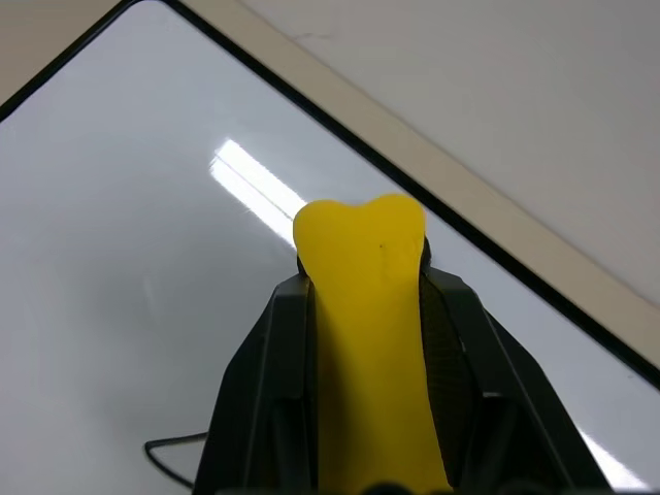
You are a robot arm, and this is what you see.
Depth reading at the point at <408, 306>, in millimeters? 88
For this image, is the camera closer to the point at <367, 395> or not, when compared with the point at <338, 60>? yes
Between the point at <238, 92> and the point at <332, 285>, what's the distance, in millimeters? 74
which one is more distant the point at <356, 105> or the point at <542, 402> point at <356, 105>
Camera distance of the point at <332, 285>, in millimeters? 90
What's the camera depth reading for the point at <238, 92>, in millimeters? 127
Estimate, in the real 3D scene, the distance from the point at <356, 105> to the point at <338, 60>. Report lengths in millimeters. 18
